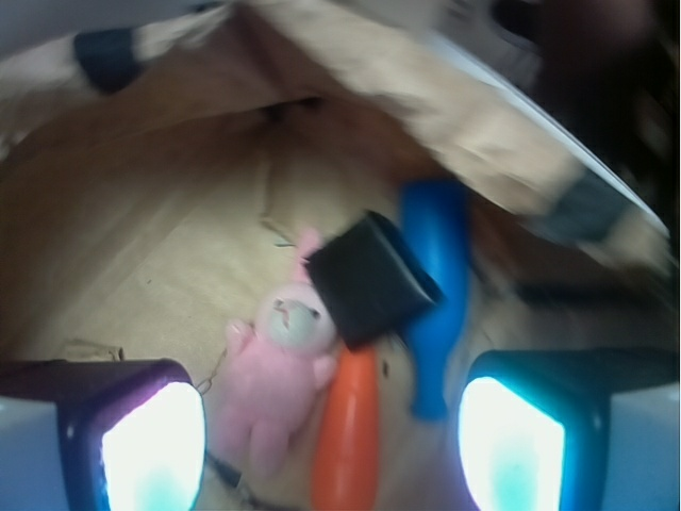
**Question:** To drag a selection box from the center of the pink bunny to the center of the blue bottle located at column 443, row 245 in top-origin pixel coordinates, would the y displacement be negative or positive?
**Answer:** Negative

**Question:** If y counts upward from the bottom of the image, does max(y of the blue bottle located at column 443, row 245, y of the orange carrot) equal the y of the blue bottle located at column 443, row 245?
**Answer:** Yes

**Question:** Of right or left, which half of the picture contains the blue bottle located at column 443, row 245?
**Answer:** Right

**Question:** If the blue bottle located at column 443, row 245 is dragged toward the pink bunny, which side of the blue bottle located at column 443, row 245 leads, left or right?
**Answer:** Left

